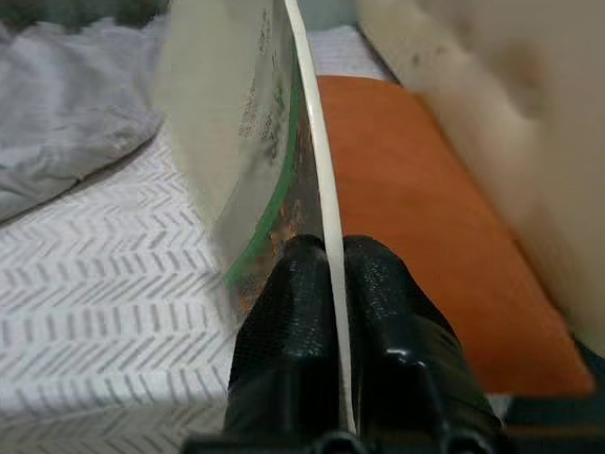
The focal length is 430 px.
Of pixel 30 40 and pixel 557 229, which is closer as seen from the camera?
pixel 557 229

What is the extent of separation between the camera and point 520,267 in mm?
338

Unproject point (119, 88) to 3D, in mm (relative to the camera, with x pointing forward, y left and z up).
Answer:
(755, 328, 247)

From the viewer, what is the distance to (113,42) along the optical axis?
91.8 cm

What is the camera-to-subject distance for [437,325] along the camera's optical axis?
6.7cm

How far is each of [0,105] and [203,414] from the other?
2.195 ft

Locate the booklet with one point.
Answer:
(252,107)

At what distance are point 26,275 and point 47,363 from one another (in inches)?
4.52

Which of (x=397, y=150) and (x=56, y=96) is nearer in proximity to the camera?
(x=397, y=150)

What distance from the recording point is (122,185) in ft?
1.90

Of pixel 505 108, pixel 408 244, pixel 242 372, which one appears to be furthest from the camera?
pixel 505 108

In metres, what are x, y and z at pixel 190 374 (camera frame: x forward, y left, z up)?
(0.378, 0.099, -0.130)

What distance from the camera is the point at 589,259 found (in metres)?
0.32

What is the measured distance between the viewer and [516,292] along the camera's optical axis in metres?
0.32

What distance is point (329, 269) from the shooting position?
78mm

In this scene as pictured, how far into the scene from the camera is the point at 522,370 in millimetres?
298

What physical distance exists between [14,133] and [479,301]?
697 millimetres

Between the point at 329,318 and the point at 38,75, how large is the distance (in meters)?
0.96
